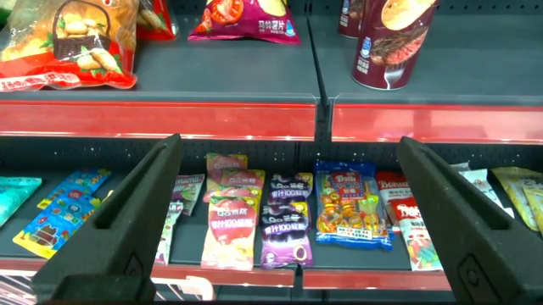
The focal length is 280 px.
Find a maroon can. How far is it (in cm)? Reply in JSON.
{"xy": [396, 20], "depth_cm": 27.1}
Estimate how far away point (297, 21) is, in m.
0.492
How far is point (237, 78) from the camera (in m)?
0.336
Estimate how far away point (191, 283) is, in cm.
60.3
